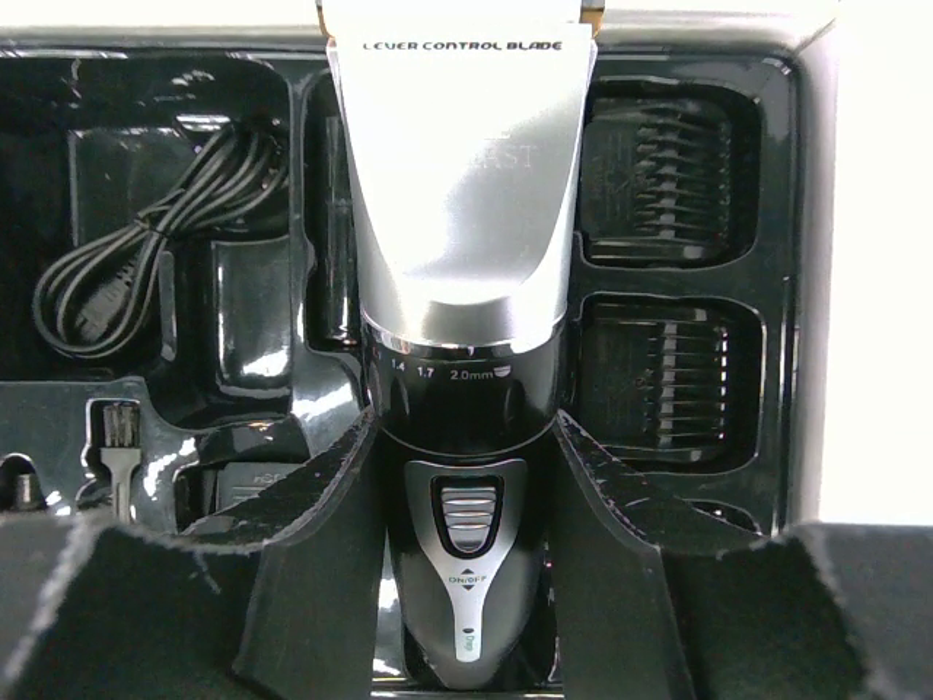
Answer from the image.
Prompt: Would the black tray @ x=783, y=219 sit on the left once the photo is rotated through 180 degrees?
Response: Yes

Prompt: Between the black tray @ x=783, y=219 and the image centre, which has the larger pixel x-coordinate, the object or the centre?
Response: The object

